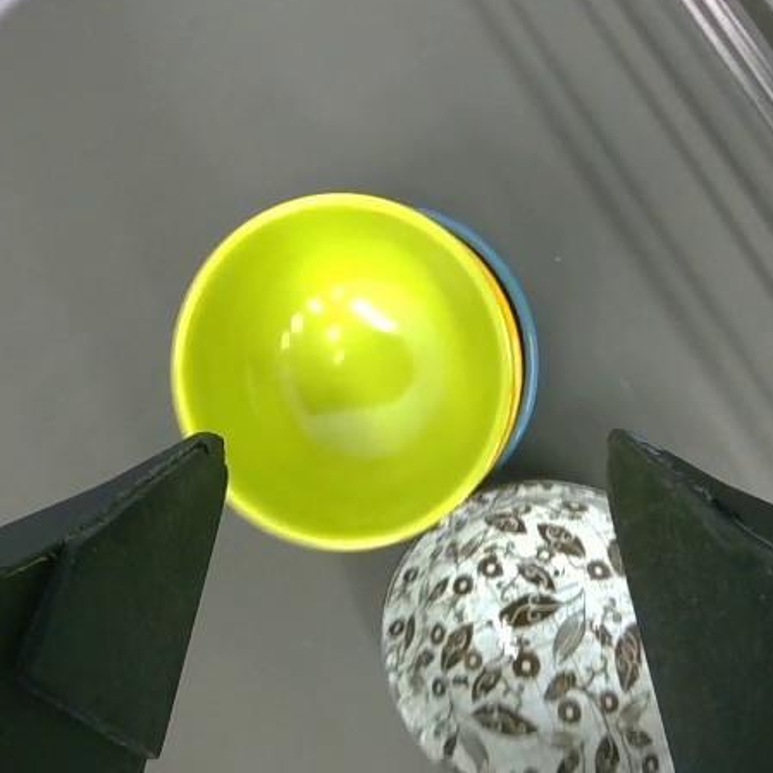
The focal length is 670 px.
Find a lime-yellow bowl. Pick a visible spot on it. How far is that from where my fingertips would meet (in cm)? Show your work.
Where the fingertips would meet: at (412, 447), depth ≈ 14.9 cm
Lime-yellow bowl: at (348, 371), depth ≈ 23.8 cm
Ahead = object depth - fingertip depth = 23.8 - 14.9 = 8.9 cm
Right of the fingertips ≈ -2.2 cm
Down from the fingertips ≈ -1.6 cm
Straight-line distance = √(ahead² + right² + down²) = √(8.9² + (-2.2)² + (-1.6)²) = 9.3 cm
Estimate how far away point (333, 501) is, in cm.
22.8
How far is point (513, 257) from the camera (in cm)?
27.4
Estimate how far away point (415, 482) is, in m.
0.224
